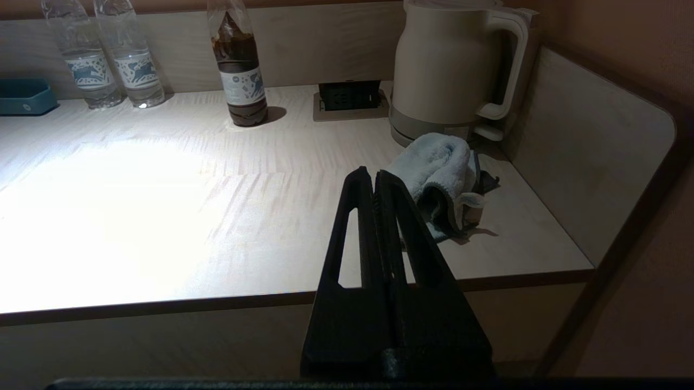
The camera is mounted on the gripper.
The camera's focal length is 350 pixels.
What would the coordinates of the white label be in the camera's reference frame (x right, y down, z forward), in cm? -> (-16.3, -16.7, 54.9)
